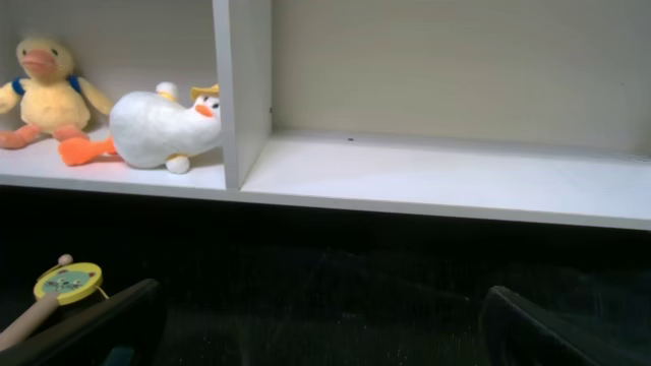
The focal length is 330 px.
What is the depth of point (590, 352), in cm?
6.3
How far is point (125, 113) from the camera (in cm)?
31.2
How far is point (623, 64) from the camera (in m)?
0.427
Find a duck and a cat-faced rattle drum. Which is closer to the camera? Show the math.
Duck: at (53, 90), depth ≈ 37.8 cm
Cat-faced rattle drum: at (71, 281), depth ≈ 29.9 cm
Depths: 29.9 < 37.8
Answer: cat-faced rattle drum
